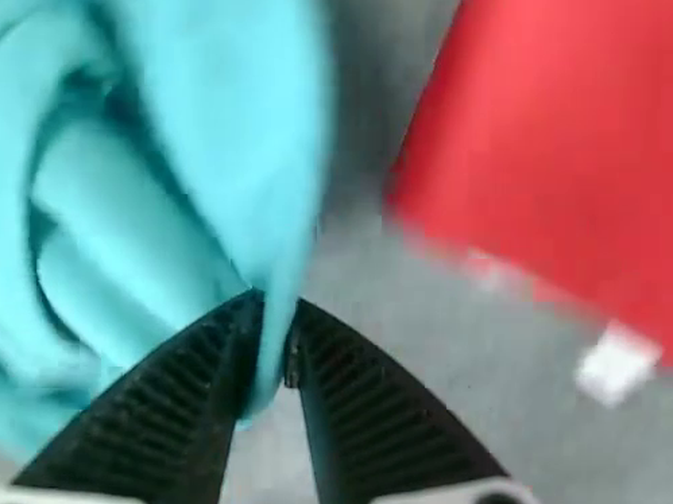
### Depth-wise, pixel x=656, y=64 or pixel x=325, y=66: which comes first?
pixel x=656, y=64

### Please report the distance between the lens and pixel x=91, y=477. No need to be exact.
0.08 meters

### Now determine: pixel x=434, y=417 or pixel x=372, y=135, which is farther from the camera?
pixel x=372, y=135

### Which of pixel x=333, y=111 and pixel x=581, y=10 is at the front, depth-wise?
pixel x=581, y=10

